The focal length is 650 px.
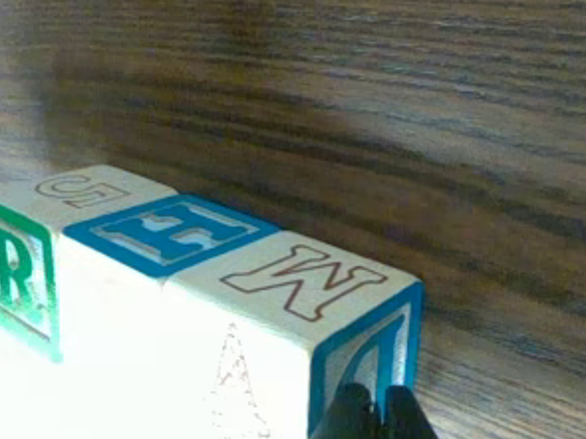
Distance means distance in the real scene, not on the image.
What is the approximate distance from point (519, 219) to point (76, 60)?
0.114 meters

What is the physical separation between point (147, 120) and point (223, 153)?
24mm

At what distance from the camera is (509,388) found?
4.03 inches

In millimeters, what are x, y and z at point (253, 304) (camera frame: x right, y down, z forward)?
(-5, 12, 97)

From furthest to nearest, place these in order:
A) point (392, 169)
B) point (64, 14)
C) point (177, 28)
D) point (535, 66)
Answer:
point (64, 14) > point (177, 28) > point (392, 169) > point (535, 66)

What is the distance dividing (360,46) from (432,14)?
1.4cm

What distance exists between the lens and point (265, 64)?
0.391 feet

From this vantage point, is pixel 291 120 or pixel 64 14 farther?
pixel 64 14

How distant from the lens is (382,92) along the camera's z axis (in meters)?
0.104

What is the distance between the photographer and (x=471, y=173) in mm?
97

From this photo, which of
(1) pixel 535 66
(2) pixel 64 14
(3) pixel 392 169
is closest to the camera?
(1) pixel 535 66

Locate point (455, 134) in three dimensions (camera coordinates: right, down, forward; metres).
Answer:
(0.025, -0.013, 0.097)

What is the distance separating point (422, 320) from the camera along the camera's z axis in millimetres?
110

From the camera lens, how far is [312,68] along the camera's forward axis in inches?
4.41

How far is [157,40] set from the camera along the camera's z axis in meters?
0.137

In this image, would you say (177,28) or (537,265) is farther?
(177,28)

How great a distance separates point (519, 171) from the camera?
91 mm

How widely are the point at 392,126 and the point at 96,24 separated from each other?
0.266 ft

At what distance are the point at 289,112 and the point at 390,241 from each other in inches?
1.19

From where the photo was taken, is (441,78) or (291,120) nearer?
(441,78)

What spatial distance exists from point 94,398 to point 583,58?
0.338ft

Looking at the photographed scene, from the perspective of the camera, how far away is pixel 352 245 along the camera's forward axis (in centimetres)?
11.6

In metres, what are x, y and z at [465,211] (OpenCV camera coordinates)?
(0.027, -0.001, 0.099)
